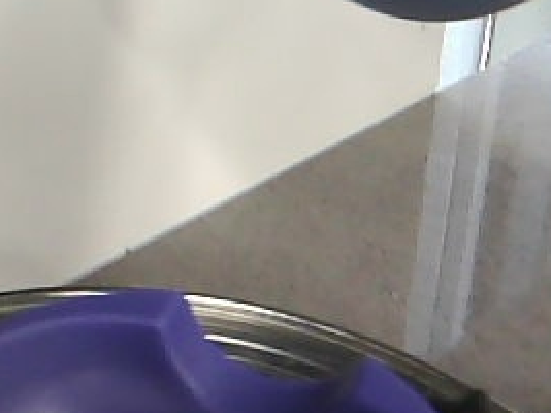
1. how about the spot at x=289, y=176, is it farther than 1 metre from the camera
Nope
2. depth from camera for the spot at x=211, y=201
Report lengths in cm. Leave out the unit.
66.6
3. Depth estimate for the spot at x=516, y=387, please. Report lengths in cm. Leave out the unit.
53.2
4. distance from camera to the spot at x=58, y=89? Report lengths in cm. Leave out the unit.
52.5
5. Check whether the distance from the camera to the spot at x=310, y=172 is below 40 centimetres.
Nope
